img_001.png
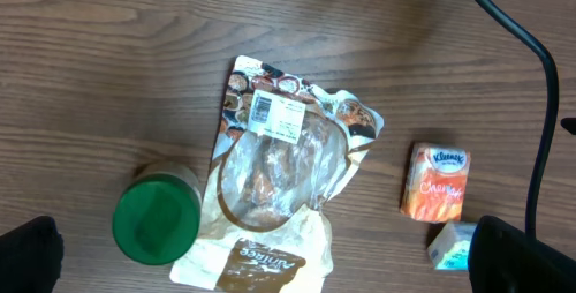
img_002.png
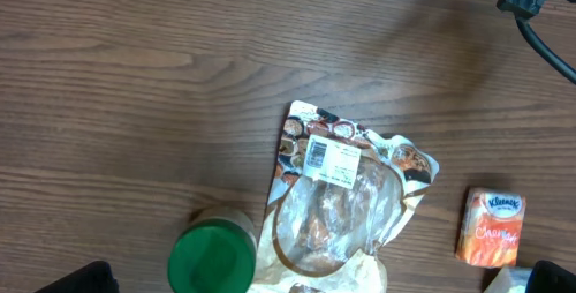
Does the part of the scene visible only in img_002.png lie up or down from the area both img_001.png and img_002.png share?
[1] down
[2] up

[2]

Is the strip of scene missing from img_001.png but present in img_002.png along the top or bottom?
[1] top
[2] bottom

[1]

